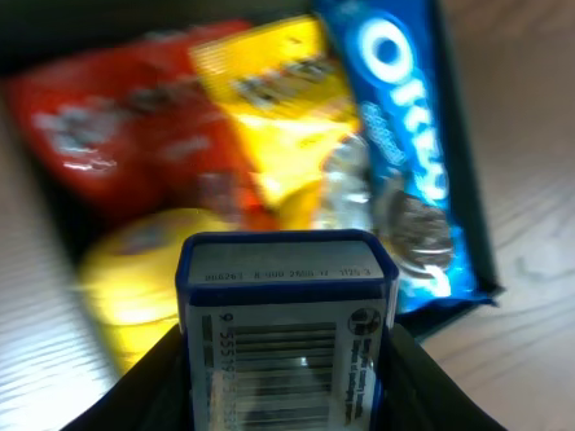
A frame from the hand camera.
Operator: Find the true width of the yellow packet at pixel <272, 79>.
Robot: 6.1 centimetres.
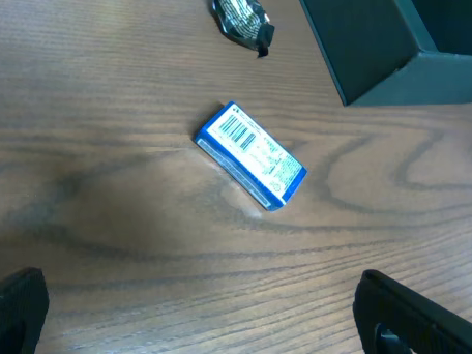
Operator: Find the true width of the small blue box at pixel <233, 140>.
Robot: 3.9 centimetres.
